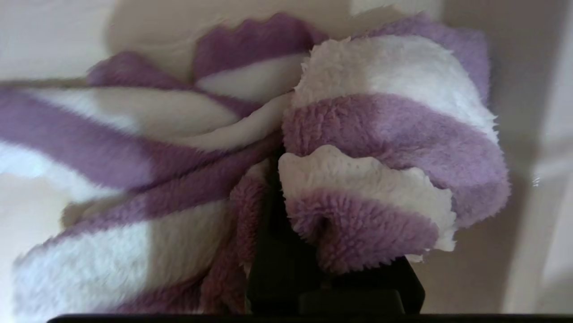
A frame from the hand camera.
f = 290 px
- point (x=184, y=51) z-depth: 13.3 cm
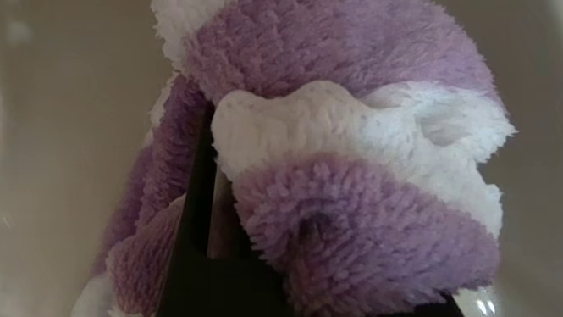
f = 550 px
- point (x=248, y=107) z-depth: 9.0 cm
